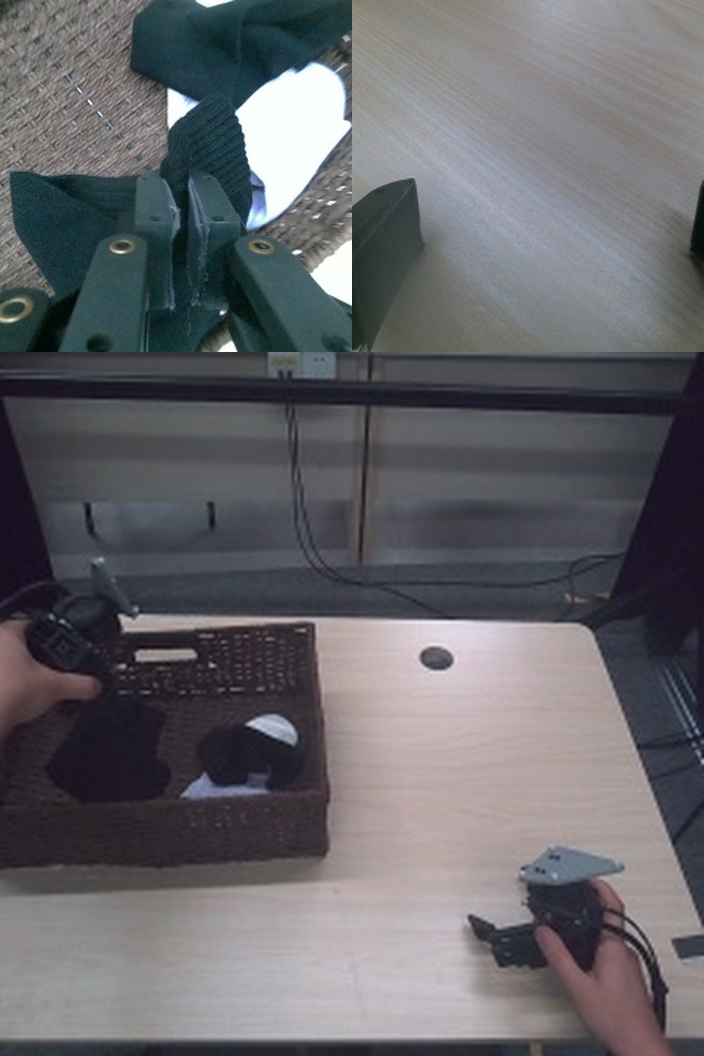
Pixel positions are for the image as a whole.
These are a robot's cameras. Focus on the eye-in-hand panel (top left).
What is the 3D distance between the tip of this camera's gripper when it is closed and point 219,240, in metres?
0.036

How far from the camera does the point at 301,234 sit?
192 mm

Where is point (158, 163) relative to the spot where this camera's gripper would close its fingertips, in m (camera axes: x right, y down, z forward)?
(-0.012, -0.018, 0.147)

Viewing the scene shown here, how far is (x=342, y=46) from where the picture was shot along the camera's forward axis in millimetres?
271

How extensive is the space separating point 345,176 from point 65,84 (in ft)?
0.685

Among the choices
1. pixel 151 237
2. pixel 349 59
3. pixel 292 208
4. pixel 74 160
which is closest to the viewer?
pixel 151 237

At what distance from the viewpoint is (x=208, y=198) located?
0.092 meters

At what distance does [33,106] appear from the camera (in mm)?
238

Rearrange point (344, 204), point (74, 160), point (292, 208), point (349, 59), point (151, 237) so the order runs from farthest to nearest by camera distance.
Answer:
1. point (349, 59)
2. point (74, 160)
3. point (292, 208)
4. point (344, 204)
5. point (151, 237)

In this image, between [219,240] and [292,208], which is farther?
[292,208]

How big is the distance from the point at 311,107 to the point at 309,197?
0.226ft

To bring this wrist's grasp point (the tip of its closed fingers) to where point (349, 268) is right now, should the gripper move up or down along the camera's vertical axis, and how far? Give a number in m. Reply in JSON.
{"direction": "down", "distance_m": 0.078}

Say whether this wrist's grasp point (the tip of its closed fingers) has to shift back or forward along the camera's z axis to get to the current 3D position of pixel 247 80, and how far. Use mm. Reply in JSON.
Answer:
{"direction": "forward", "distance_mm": 110}

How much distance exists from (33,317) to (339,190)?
0.198 meters

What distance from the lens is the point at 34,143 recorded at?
0.789ft

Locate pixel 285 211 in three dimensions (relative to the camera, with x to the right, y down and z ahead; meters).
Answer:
(0.074, 0.025, 0.226)

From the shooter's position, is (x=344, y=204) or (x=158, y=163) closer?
(x=344, y=204)

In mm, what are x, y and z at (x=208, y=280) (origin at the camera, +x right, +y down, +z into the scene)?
(8, 27, 83)

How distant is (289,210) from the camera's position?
225mm

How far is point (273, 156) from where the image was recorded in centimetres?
23.3

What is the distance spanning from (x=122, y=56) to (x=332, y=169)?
6.95 inches

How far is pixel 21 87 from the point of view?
235 mm

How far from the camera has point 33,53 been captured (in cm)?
23.5

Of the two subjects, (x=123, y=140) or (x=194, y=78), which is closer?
(x=194, y=78)

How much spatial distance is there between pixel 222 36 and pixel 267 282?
0.578 ft

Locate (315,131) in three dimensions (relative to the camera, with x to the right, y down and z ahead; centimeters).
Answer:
(9.8, -3.2, 23.6)

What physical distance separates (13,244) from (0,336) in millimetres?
220
